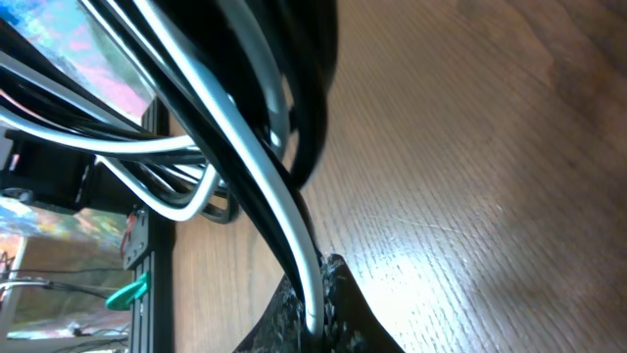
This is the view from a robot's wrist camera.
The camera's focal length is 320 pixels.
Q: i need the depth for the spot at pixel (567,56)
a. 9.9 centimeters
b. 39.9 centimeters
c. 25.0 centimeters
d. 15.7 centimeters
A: d
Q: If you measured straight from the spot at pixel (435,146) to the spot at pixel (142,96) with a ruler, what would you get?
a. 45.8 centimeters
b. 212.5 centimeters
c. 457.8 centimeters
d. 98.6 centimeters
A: d
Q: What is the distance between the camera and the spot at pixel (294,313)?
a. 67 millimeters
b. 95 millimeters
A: a
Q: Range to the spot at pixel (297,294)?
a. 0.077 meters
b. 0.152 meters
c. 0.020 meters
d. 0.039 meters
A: a
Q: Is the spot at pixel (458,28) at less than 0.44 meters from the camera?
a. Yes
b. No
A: a
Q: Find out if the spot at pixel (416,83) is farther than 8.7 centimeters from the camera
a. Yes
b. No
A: a
